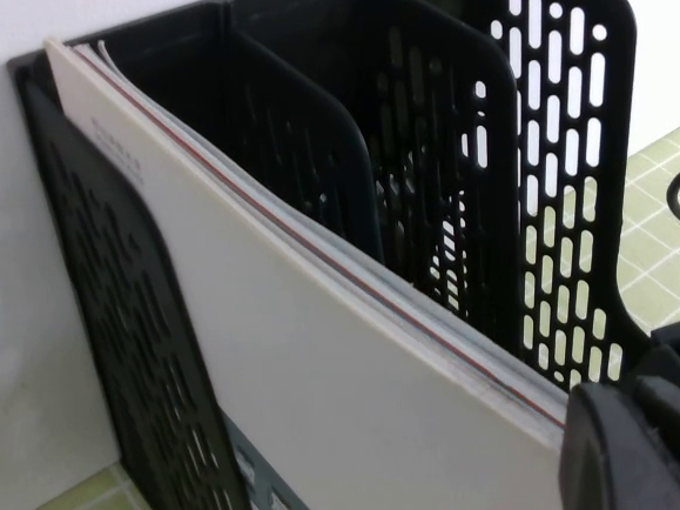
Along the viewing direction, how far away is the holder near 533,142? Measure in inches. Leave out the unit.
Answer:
15.7
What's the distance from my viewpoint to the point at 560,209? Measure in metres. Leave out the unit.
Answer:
0.405
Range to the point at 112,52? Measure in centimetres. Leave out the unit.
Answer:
29.9
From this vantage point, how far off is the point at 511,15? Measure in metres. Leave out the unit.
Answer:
0.378
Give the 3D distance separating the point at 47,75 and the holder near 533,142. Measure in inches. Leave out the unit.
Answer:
9.9
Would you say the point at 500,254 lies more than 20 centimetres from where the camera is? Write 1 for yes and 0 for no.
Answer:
1
